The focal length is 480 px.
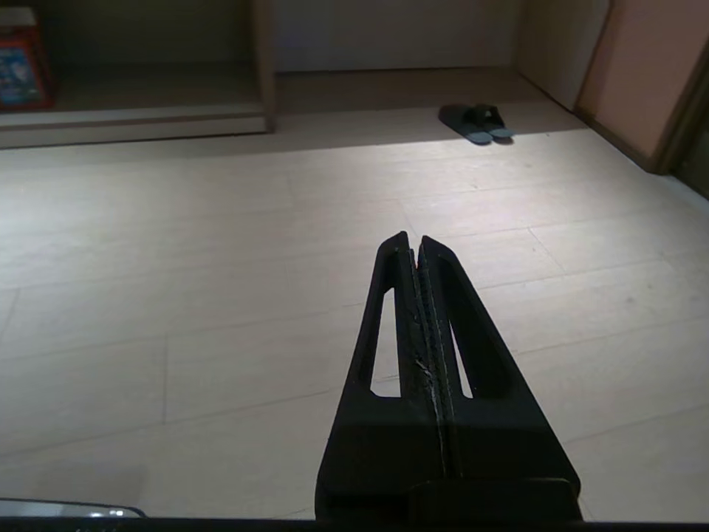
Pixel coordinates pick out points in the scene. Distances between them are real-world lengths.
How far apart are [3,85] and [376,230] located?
1176mm

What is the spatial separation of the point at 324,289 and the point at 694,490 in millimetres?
764

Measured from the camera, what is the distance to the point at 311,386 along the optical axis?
87.8 cm

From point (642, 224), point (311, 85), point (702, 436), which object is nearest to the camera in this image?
point (702, 436)

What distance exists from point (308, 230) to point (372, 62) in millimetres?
1160

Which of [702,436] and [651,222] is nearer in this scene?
[702,436]

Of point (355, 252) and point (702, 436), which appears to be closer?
point (702, 436)

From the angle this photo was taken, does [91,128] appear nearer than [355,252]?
No

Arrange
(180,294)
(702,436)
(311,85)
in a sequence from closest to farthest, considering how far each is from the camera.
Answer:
(702,436) → (180,294) → (311,85)

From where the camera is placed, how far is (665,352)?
0.950 m

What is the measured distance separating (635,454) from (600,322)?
0.314 metres

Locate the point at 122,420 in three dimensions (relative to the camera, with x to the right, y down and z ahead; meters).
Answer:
(-0.386, 0.258, 0.814)

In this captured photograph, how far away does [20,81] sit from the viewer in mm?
1437

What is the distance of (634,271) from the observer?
1.152m

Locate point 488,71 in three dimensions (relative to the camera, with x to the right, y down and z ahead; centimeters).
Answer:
(61.0, -88.1, 212.9)

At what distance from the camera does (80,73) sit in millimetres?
1701

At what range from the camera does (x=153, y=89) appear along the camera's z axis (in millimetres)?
1637

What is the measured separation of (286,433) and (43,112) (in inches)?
50.80

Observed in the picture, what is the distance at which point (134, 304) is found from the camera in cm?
101.2

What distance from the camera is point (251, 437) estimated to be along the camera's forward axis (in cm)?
80.1

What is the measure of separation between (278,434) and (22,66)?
133.6 cm

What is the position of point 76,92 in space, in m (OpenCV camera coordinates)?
(-0.899, -0.562, 1.592)

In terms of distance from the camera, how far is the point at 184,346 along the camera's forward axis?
934 mm
